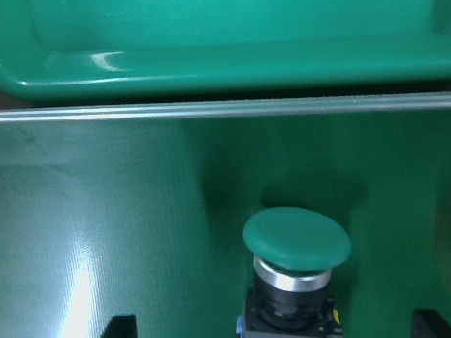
Operator: Of two statements, 'the domed green cap near 297,239 is left of the centre' and 'the domed green cap near 297,239 is right of the centre', which is false, the second or the first?
[A] the second
[B] the first
Robot: [B] the first
Operator: Swinging the camera to the left, is the domed green cap near 297,239 lost from view later or earlier than the middle of the current shot?
[A] later
[B] earlier
Robot: [B] earlier
